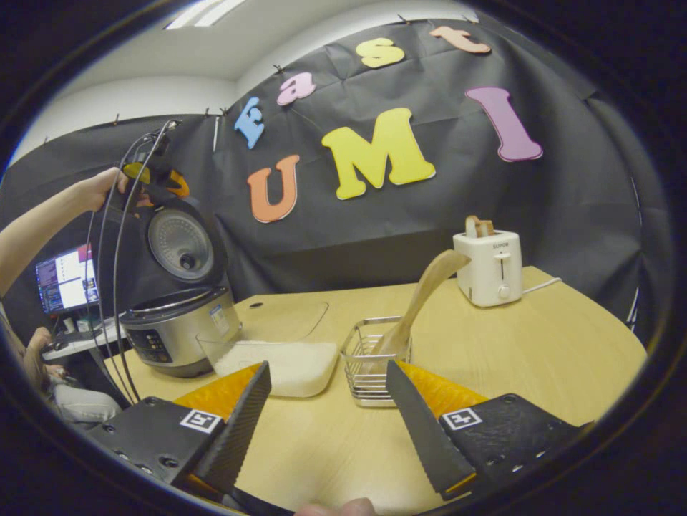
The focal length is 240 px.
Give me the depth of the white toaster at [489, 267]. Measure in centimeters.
43.2
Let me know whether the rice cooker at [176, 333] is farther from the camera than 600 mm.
No.
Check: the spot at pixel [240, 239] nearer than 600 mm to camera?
No.
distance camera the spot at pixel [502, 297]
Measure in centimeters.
42.5
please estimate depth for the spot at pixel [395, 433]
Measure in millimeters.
181
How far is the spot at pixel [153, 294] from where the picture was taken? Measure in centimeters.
90.5
